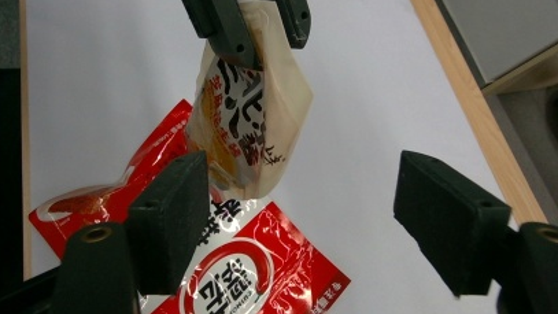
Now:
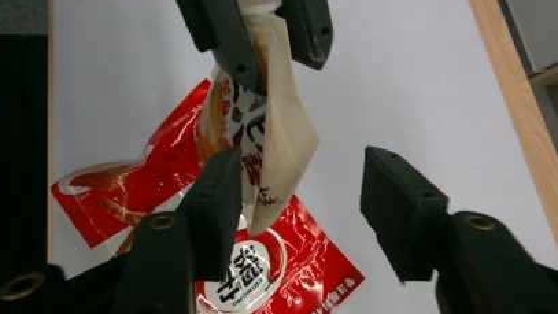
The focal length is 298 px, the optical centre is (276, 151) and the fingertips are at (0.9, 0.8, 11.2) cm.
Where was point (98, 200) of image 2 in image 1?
[79, 225]
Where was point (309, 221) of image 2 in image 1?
[292, 230]
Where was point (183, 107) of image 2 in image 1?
[162, 127]
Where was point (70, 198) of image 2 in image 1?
[49, 224]
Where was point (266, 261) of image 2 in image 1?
[254, 273]
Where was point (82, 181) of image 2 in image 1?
[62, 206]
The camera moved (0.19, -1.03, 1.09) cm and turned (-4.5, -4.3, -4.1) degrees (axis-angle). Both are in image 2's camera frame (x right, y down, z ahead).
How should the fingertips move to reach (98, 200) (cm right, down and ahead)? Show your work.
Match in image 1: (79, 225)
Lens distortion: small
Corrected for the turn = (79, 225) rotated by (4.5, 4.3, 4.1) degrees = (108, 185)
Parallax in y = 185 - 200 = -15 px
Pixels from centre = 185 - 151 = 34 px
Depth = (focal length * move down - pixels from centre * move ahead) / parallax = (298 * (-1.03) - 34 * 1.09) / (-15) = (-306.94 - 37.06) / (-15) = -344 / (-15) = 22.9 cm
Right of the camera ~ -13.9 cm
Down from the camera ~ 3.8 cm
From the fingertips = (right, down, depth) - fingertips = (-13.9, 3.8, 22.9) - (0.9, 0.8, 11.2) = (-14.8, 3.0, 11.7) cm
Is that point where the fingertips would close? no
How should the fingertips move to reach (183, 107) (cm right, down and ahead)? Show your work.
Match in image 1: (162, 127)
Lens distortion: small
Corrected for the turn = (162, 127) rotated by (4.5, 4.3, 4.1) degrees = (189, 97)
Parallax in y = 97 - 107 = -10 px
Pixels from centre = 97 - 151 = -54 px
Depth = (focal length * move down - pixels from centre * move ahead) / parallax = (298 * (-1.03) - (-54) * 1.09) / (-10) = (-306.94 - (-58.86)) / (-10) = -248.08 / (-10) = 24.8 cm
Right of the camera = (x - centre x) * depth / focal length = (183 - 276) * 24.8 / 298 = -7.7 cm
Down from the camera = (y - centre y) * depth / focal length = (107 - 151) * 24.8 / 298 = -3.7 cm
From the fingertips = (right, down, depth) - fingertips = (-7.7, -3.7, 24.8) - (0.9, 0.8, 11.2) = (-8.6, -4.5, 13.6) cm
Is that point where the fingertips would close? no
